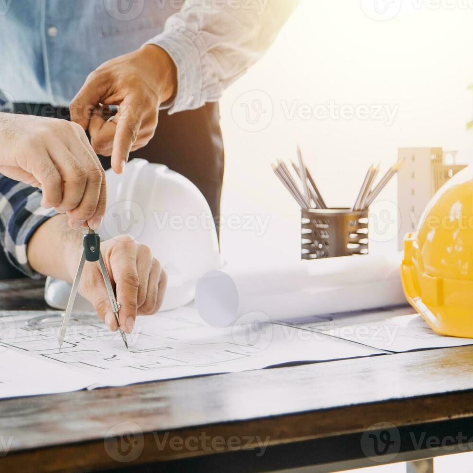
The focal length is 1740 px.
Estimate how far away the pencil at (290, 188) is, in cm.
222.4
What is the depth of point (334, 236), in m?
2.041
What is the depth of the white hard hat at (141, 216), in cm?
197.4
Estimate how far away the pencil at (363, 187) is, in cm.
208.6
